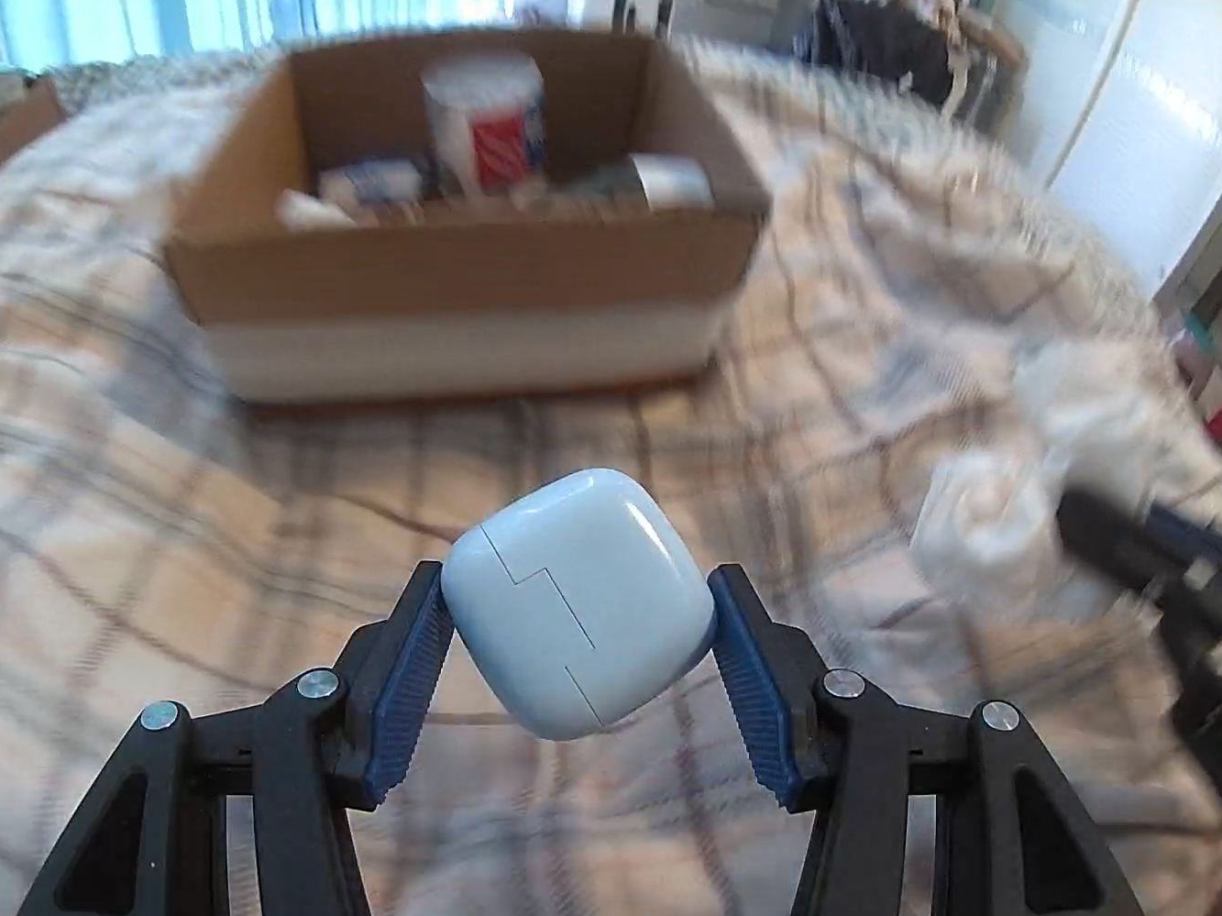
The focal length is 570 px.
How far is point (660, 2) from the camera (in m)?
1.502
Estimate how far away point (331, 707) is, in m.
0.070
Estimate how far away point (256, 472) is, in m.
0.212
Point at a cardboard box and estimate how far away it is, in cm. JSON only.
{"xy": [463, 262], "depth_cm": 17.8}
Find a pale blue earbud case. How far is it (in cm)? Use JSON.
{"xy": [577, 612], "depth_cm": 10.1}
